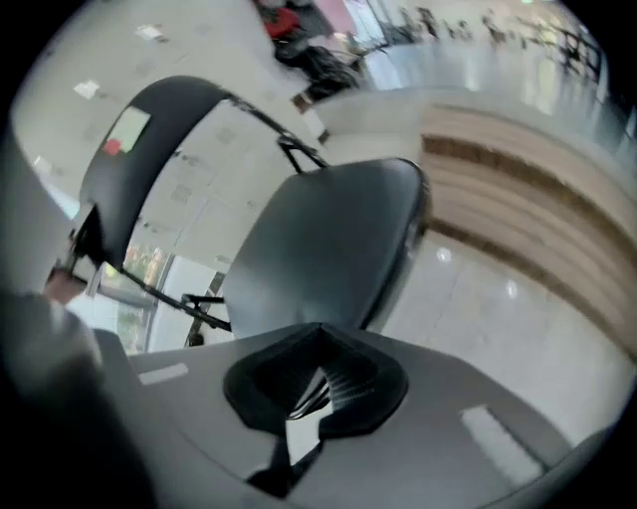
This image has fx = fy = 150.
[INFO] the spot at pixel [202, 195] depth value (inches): 18.9
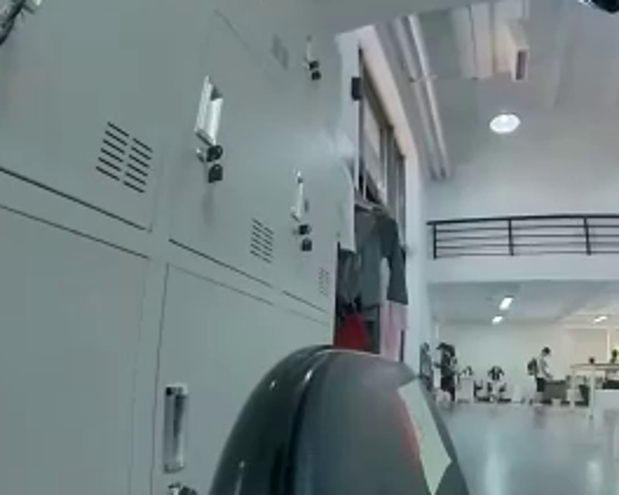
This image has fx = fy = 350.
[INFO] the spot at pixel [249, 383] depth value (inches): 20.7
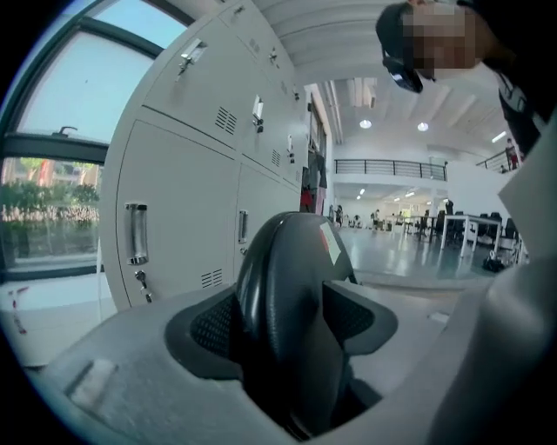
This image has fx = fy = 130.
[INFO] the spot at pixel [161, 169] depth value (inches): 7.2
